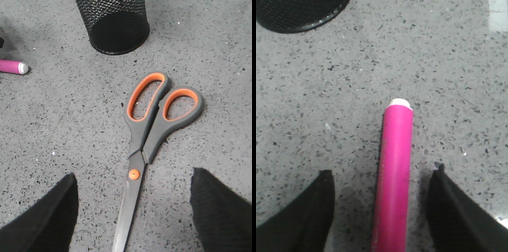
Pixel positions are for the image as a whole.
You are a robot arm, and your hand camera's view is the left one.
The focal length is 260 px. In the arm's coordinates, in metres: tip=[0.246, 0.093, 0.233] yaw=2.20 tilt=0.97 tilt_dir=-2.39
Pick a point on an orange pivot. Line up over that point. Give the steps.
Orange pivot: pixel (134, 174)
Where the gripper would land: (164, 237)
Error right in the image: about -0.021 m
Error up in the image: about 0.053 m
Image right, in the arm's axes = (cos(yaw), sin(yaw)) = (cos(2.20), sin(2.20)) = (-0.589, 0.808)
Image up, in the arm's axes = (-sin(yaw), cos(yaw)) = (-0.808, -0.589)
Move = error right * image right + error up * image up = -0.021 * (-0.589, 0.808) + 0.053 * (-0.808, -0.589) = (-0.030, -0.048) m
Goal = tip + move = (0.246, 0.093) + (-0.030, -0.048) = (0.216, 0.045) m
Distance to move = sqrt((-0.030)^2 + (-0.048)^2) = 0.057 m
Already lined up (within 0.02 m)? 0.057 >= 0.02, so no
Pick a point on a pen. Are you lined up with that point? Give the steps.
Pen: pixel (2, 65)
Where the gripper would land: (164, 237)
Error right in the image: about -0.187 m
Error up in the image: about 0.214 m
Image right, in the arm's axes = (cos(yaw), sin(yaw)) = (cos(2.20), sin(2.20)) = (-0.589, 0.808)
Image up, in the arm's axes = (-sin(yaw), cos(yaw)) = (-0.808, -0.589)
Move = error right * image right + error up * image up = -0.187 * (-0.589, 0.808) + 0.214 * (-0.808, -0.589) = (-0.063, -0.277) m
Goal = tip + move = (0.246, 0.093) + (-0.063, -0.277) = (0.183, -0.184) m
Distance to move = sqrt((-0.063)^2 + (-0.277)^2) = 0.284 m
Lined up (within 0.02 m)? 0.284 >= 0.02, so no
